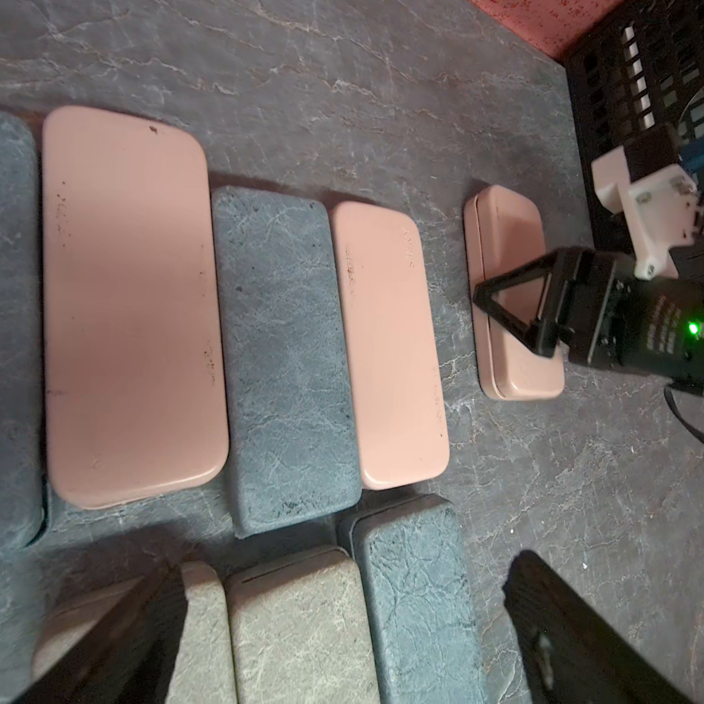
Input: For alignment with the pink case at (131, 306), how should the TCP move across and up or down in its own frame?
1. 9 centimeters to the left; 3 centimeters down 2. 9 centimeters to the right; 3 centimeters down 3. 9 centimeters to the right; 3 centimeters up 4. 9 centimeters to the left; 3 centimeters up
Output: 4.
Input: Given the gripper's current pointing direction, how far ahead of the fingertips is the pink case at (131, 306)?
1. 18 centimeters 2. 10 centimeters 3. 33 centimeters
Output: 2.
